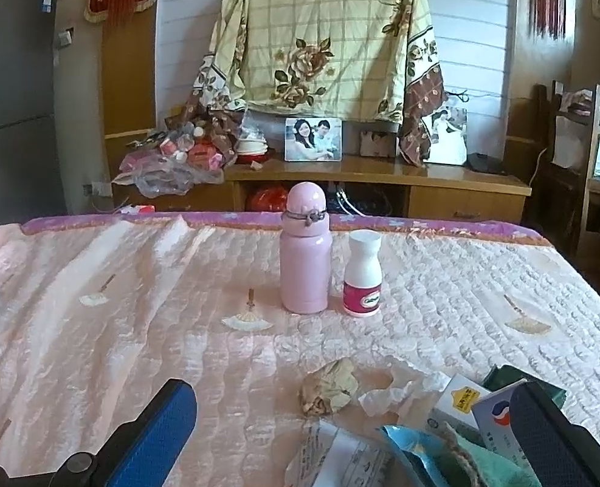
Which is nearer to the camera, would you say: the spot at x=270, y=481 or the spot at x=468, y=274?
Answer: The spot at x=270, y=481
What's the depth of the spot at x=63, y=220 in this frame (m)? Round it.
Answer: 0.92m
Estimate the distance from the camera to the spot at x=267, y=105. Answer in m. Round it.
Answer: 1.63m
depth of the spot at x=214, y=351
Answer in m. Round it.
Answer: 0.42m
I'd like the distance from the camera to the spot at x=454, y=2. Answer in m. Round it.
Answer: 1.41m
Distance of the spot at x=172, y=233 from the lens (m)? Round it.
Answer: 0.74m
